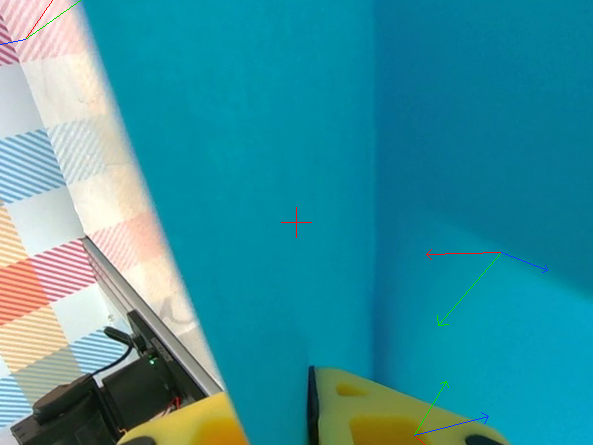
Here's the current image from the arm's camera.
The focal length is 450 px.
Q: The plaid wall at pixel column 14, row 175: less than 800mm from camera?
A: yes
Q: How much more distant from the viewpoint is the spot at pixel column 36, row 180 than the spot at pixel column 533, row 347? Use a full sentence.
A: The front-to-back separation from the spot at pixel column 533, row 347 back to the spot at pixel column 36, row 180 is 511mm.
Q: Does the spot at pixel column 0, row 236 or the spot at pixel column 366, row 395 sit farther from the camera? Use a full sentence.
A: Ranking the spot at pixel column 0, row 236 and the spot at pixel column 366, row 395 by depth, the farther comes out as the spot at pixel column 0, row 236.
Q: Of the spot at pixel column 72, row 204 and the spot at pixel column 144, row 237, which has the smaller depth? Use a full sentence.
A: Depth-wise, of the spot at pixel column 72, row 204 and the spot at pixel column 144, row 237, the nearer is the spot at pixel column 144, row 237.
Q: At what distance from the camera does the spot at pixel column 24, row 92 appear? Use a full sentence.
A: The distance between the lens and the spot at pixel column 24, row 92 is 579mm.
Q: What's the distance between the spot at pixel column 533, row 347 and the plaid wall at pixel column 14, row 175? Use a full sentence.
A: Taking depth into account, the spot at pixel column 533, row 347 and the plaid wall at pixel column 14, row 175 are 669mm apart.
